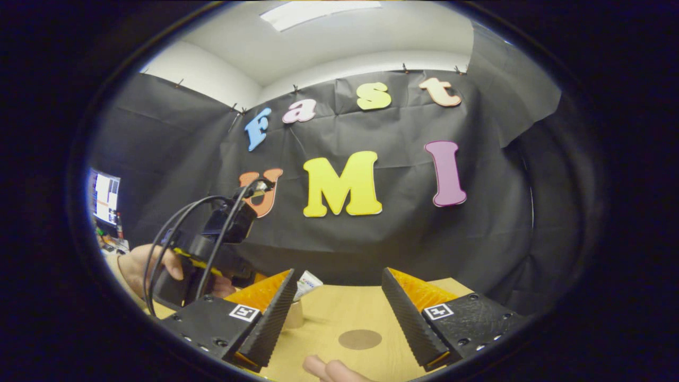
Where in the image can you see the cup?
(293,314)

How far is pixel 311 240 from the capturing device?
740 mm

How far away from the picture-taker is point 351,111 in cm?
87.3

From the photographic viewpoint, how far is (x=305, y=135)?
0.922 meters

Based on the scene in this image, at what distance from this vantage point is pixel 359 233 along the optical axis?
69.1cm

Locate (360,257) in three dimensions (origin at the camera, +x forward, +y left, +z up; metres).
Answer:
(0.665, -0.084, -0.294)

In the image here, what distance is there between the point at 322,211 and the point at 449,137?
70.2 cm

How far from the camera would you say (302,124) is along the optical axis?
0.954m

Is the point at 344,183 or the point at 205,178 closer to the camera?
the point at 344,183

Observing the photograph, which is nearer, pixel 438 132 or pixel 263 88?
pixel 438 132

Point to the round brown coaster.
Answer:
(359,339)

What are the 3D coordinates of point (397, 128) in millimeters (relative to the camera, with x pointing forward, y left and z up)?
(748, -282, 377)

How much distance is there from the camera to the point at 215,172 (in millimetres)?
1077

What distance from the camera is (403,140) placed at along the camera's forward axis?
71.7 centimetres

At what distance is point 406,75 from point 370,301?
4.608ft

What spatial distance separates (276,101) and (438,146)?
49.88 inches

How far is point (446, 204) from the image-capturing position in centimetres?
56.7

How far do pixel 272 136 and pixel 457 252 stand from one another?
126.9 cm

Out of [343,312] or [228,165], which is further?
[228,165]
